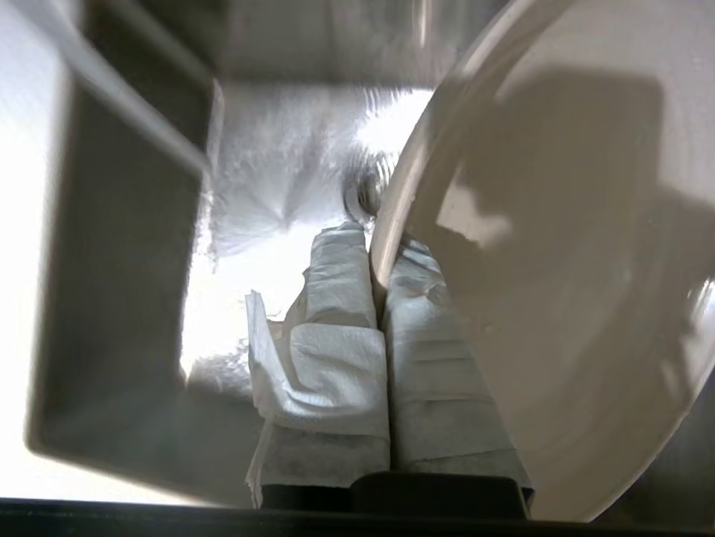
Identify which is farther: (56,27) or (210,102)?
(210,102)

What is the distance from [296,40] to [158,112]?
6.22 inches

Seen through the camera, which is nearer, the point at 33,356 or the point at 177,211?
the point at 33,356

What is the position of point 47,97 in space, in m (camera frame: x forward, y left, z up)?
(0.363, 0.247, 0.136)

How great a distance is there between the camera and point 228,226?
22.44 inches

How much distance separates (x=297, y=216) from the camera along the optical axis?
56.5 cm

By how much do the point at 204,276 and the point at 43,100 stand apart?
259 millimetres

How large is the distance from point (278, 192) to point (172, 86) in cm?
16.1

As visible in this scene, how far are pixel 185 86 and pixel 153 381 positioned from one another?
32.7 cm

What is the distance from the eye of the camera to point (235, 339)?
0.565 metres

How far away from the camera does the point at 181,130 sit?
51.5 cm

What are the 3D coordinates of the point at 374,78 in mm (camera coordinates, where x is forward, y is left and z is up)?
(534, -17, 210)

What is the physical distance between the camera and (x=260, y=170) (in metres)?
0.567

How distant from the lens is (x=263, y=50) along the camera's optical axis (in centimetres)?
49.6

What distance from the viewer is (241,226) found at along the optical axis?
0.569 m

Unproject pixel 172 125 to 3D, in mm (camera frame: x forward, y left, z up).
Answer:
(499, 199, 152)

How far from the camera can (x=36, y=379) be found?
38.0 cm

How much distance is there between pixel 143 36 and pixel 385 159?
276mm

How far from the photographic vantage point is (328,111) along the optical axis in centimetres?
56.2

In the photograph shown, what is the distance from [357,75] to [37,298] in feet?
1.266
